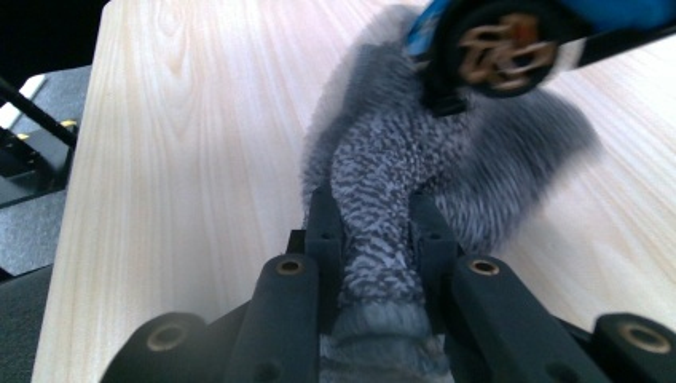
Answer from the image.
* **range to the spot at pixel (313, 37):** 27.1 cm
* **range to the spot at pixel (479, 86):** 7.7 cm
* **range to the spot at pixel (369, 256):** 7.6 cm
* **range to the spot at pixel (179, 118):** 23.5 cm
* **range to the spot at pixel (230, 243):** 17.6 cm
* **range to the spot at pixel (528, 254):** 15.4 cm
